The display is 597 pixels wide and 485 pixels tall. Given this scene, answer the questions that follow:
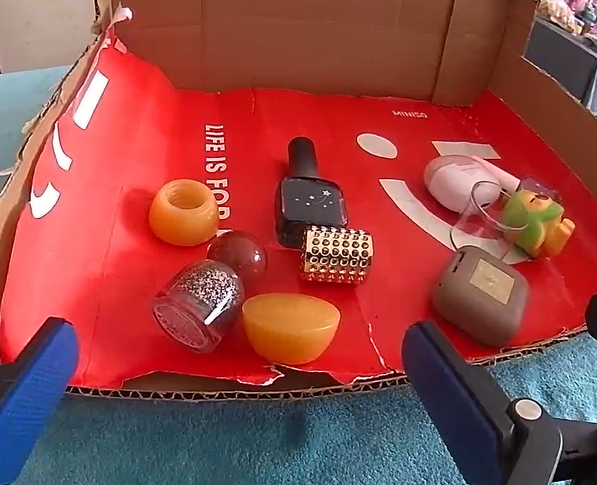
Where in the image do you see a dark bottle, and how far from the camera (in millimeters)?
(310, 198), 199 millimeters

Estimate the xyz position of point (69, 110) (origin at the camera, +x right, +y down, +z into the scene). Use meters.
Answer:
(-0.118, -0.068, 0.174)

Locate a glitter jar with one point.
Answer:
(200,308)

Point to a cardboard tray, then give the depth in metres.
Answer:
[177,102], 0.284 metres

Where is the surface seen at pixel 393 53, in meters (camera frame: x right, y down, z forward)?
(0.087, -0.160, 0.311)

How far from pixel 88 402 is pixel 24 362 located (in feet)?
0.224

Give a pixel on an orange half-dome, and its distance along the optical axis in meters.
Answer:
[290,327], 0.145 meters

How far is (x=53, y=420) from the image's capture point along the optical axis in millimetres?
123

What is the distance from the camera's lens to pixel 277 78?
0.312 m

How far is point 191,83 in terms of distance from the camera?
29.8 cm

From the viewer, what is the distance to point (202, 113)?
0.283m

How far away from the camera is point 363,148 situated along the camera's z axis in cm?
27.8

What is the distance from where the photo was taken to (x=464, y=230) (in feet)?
0.761

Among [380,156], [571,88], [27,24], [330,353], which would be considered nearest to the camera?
[330,353]

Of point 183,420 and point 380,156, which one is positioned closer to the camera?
point 183,420

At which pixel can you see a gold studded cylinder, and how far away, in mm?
[337, 255], 175 mm

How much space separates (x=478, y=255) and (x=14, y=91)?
40.9cm

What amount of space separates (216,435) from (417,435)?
0.081 meters

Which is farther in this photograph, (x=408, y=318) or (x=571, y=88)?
(x=571, y=88)

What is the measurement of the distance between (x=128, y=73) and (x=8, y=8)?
1.310 metres

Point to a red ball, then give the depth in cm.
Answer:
(239, 253), 16.7 cm

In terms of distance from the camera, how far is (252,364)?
0.148 m

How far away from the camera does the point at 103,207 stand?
0.177 metres
